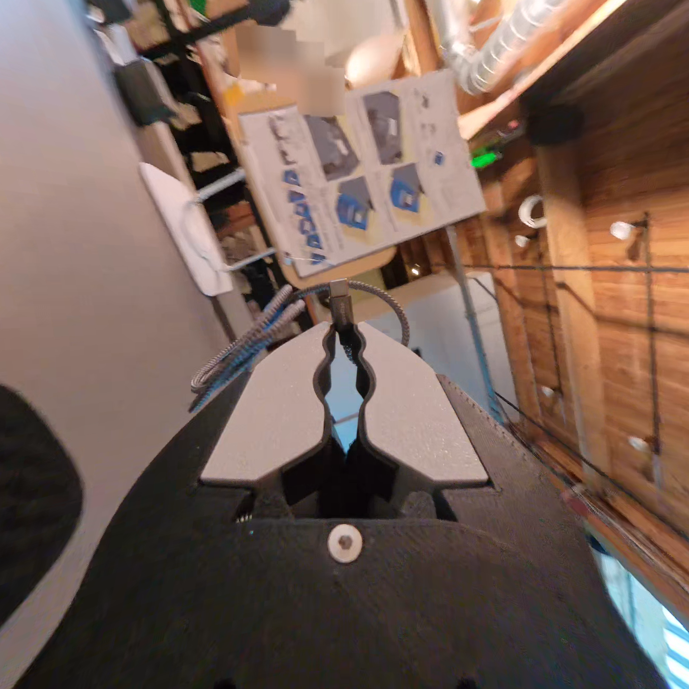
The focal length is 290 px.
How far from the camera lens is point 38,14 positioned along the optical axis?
341 mm

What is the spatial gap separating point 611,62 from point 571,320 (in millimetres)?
2139

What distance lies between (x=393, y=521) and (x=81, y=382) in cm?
28.9

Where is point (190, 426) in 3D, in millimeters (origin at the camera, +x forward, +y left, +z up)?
(76, 40, -22)

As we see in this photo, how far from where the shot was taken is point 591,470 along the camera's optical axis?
3757 mm

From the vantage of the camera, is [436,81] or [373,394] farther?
[436,81]

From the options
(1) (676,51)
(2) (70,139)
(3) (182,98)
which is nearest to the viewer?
(2) (70,139)

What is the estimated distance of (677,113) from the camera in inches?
75.59

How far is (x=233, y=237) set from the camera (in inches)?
132.06

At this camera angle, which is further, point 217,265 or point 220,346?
point 217,265

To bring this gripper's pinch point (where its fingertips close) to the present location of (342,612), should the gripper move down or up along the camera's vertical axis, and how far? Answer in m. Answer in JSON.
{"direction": "down", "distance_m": 0.047}

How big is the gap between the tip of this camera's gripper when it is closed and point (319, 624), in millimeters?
114

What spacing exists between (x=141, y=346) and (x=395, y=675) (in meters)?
0.364

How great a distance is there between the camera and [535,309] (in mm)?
4048

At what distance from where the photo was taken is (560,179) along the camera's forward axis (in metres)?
2.720

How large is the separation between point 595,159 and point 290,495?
3702mm

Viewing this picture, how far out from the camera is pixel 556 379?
4.147 m

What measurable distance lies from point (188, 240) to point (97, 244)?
22.2 centimetres

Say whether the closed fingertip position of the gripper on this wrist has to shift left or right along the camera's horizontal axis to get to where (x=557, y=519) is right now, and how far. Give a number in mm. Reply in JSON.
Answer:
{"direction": "right", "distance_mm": 43}

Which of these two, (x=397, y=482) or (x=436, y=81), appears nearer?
(x=397, y=482)

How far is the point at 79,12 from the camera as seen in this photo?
0.432 metres

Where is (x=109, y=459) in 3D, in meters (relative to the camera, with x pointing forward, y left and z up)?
(0.236, 0.192, -0.094)

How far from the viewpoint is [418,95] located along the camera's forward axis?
56.2cm

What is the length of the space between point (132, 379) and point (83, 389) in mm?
52

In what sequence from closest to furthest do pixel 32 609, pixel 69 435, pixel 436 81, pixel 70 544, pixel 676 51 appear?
pixel 32 609, pixel 70 544, pixel 69 435, pixel 436 81, pixel 676 51

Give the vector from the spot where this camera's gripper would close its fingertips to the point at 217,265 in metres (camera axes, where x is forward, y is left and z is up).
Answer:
(0.460, 0.265, 0.157)

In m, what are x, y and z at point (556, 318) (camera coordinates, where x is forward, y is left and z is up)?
(3.725, -2.726, 0.340)
